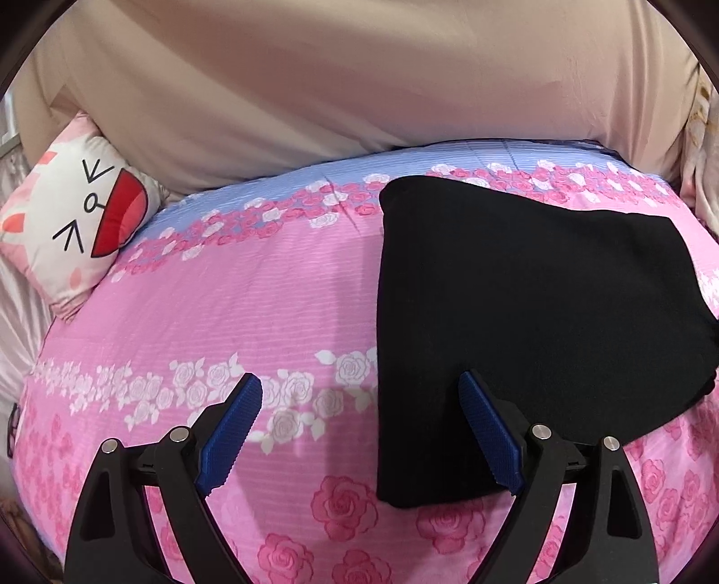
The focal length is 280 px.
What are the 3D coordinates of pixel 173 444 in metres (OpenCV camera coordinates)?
(-0.057, 0.043, 0.061)

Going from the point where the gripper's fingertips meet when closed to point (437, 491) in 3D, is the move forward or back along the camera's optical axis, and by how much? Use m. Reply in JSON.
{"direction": "back", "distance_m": 0.029}

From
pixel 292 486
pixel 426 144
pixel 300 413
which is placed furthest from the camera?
pixel 426 144

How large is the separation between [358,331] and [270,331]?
0.232 ft

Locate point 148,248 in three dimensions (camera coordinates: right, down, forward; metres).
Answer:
(-0.380, -0.092, 0.382)

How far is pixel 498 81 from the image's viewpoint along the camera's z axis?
0.26m

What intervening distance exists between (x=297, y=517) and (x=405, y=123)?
18.41 inches

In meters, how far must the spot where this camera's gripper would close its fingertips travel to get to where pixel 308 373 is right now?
0.06

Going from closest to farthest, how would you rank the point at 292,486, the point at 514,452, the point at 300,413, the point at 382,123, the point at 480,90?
the point at 514,452
the point at 292,486
the point at 300,413
the point at 480,90
the point at 382,123

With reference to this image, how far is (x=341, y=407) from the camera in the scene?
0.518ft

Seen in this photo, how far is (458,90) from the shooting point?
0.28 meters

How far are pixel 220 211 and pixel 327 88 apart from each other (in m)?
0.26

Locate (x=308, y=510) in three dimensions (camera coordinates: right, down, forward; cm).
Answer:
(-2.8, 11.3, 11.5)

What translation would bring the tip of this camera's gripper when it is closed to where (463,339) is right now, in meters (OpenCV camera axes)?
(0.052, -0.015, 0.003)

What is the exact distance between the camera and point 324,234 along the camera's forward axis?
0.29m

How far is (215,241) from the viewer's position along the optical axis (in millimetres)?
333

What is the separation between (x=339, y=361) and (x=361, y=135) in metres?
0.37

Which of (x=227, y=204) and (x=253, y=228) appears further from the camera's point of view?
(x=227, y=204)

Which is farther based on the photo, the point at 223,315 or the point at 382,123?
the point at 382,123

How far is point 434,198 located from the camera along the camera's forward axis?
0.587 feet

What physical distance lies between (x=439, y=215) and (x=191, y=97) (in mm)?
427

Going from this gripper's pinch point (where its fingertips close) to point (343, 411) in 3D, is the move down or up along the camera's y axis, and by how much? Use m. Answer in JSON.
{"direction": "down", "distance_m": 0.032}

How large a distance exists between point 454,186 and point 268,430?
211 mm

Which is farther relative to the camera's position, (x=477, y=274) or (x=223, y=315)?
(x=223, y=315)

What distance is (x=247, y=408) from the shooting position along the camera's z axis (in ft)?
0.32

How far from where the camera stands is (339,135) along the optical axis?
38.8cm

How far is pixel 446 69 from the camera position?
0.829ft
